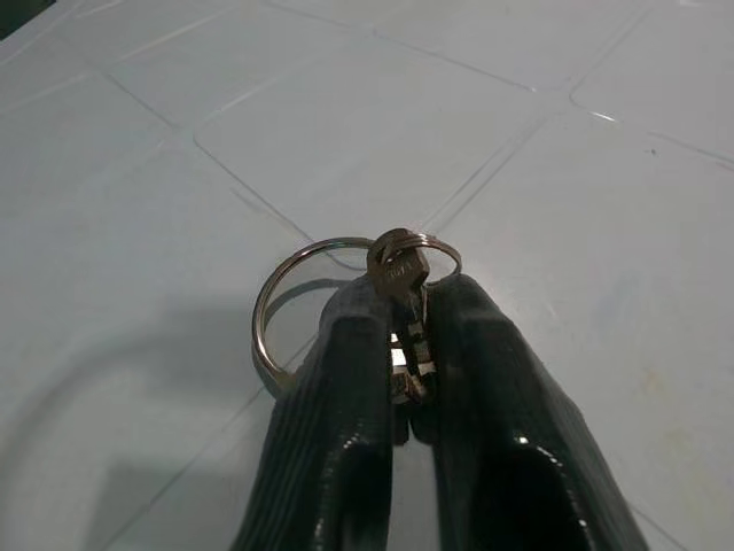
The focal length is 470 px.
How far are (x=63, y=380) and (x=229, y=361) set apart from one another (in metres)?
0.045

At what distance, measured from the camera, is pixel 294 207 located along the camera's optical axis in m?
0.160

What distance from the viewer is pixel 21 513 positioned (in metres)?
0.101

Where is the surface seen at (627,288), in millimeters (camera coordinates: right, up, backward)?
(70, -4, -122)

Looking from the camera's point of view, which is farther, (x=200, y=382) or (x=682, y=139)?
(x=682, y=139)

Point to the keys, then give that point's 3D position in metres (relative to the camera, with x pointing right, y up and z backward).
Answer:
[398,288], at (0.007, -0.003, -0.095)

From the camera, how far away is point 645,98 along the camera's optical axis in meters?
0.185

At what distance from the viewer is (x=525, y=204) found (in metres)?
0.149

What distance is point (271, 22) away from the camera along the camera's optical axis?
0.967 ft

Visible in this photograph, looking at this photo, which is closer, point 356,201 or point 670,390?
point 670,390

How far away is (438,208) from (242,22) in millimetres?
232

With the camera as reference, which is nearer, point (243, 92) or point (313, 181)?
point (313, 181)

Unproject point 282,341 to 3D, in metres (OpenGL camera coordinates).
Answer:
(-0.021, -0.017, -0.120)

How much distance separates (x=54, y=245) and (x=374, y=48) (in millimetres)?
178

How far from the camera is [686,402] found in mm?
100

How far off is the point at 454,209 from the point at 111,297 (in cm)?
11.0

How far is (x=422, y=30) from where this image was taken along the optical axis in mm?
255

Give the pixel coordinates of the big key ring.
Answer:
(301, 301)

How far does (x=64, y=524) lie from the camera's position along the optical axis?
0.099 m
